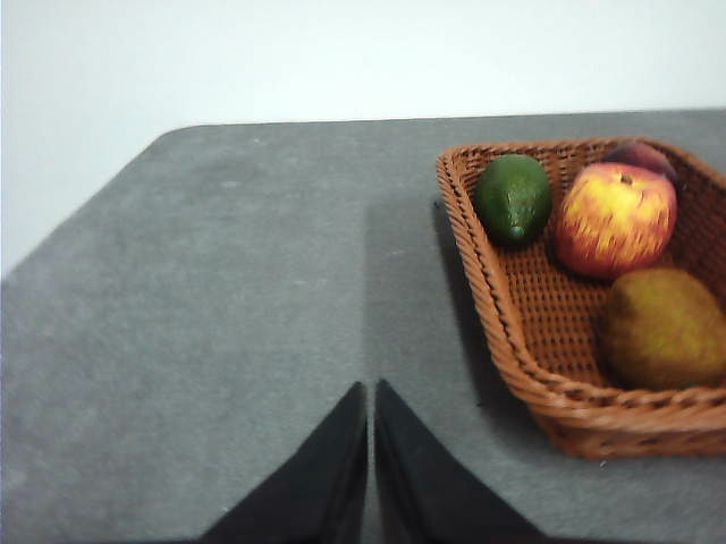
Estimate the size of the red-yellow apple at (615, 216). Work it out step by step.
Actual size ≈ 7.5 cm
Edge pixels: (604, 277), (625, 165)
Size in the image = sqrt((625 - 604)^2 + (277 - 165)^2) = 114 px
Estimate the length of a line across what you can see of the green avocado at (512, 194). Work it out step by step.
Actual size ≈ 6.8 cm
Edge pixels: (494, 160), (535, 238)
Size in the image = sqrt((535 - 494)^2 + (238 - 160)^2) = 88 px
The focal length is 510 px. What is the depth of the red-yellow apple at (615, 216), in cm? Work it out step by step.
Depth = focal length * actual size / size in the image = 510 * 7.5 / 114 = 33.6 cm
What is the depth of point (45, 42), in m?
0.637
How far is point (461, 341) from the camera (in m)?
0.312
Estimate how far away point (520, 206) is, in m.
0.355
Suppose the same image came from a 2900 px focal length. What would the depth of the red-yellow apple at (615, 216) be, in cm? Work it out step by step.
Depth = focal length * actual size / size in the image = 2900 * 7.5 / 114 = 190.8 cm
